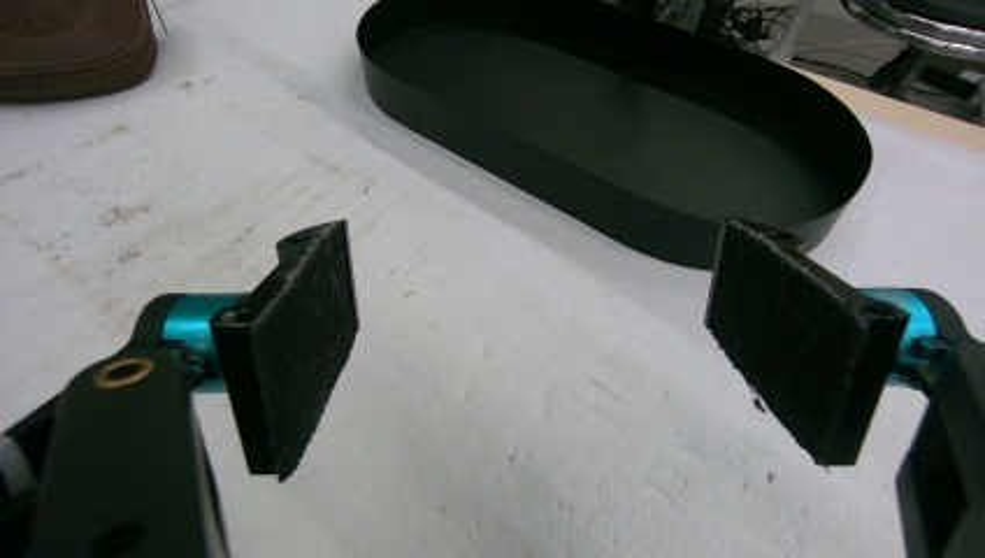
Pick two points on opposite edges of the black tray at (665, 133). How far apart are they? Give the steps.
Real size ~ 28.6 cm
Edges: (358, 30), (842, 206)
Size in the image = sqrt((842 - 358)**2 + (206 - 30)**2) = 515 px
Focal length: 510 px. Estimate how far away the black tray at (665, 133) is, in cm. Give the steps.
Depth = focal length * real size / size in the image = 510 * 28.6 / 515 = 28.3 cm
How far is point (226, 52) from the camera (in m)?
0.34
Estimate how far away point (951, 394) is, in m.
0.07
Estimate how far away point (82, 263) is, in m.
0.22
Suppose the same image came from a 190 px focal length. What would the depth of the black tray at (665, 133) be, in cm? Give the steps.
Depth = focal length * real size / size in the image = 190 * 28.6 / 515 = 10.6 cm
